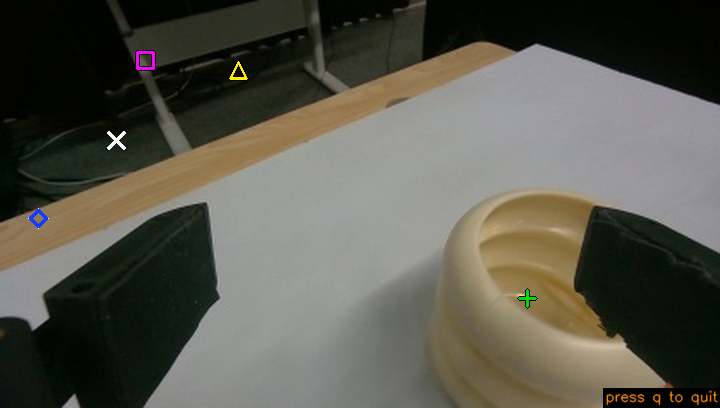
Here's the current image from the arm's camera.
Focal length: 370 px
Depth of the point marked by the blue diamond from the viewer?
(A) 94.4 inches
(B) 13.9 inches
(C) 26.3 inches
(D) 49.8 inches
(B)

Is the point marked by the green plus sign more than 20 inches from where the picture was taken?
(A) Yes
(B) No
(B)

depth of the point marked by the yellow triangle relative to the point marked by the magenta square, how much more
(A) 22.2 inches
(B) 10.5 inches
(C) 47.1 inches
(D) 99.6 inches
(A)

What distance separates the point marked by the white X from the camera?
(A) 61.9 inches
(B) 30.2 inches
(A)

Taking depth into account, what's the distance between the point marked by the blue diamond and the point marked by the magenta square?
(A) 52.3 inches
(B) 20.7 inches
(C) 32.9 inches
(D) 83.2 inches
(A)

